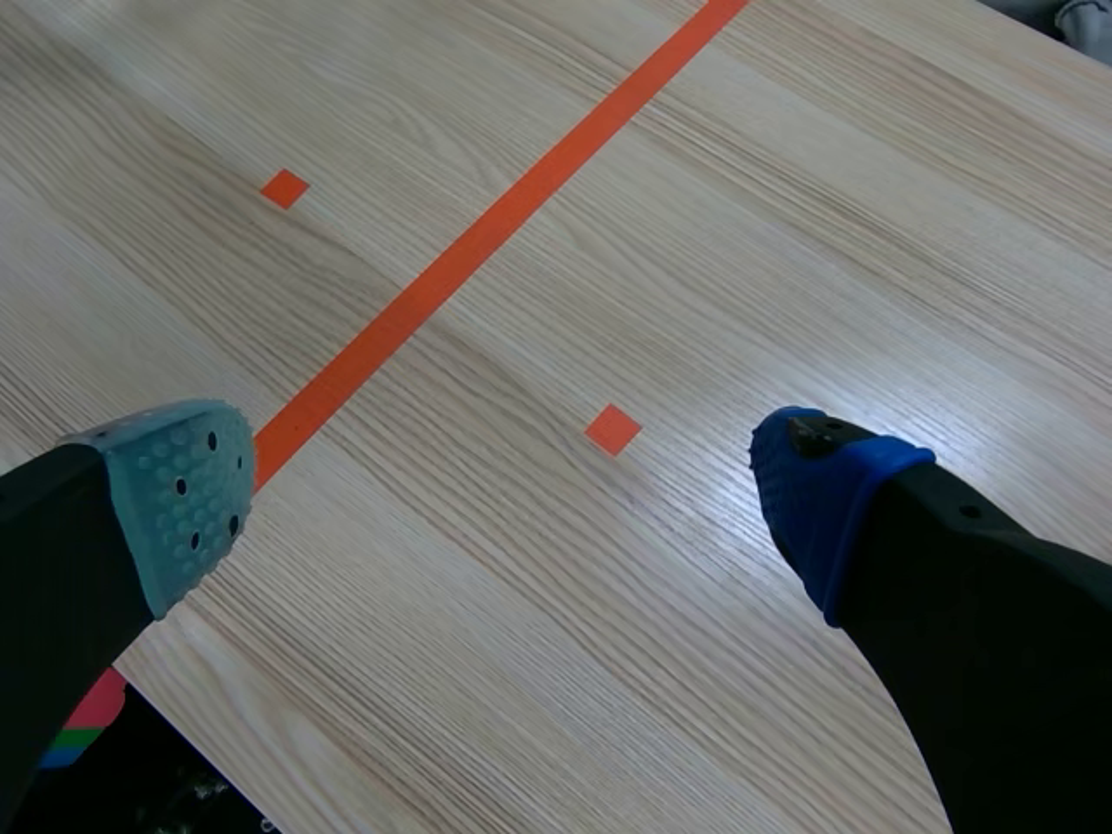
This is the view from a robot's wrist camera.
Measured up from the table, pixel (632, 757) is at 0 millimeters.
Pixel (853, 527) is 216 millimeters above the table.
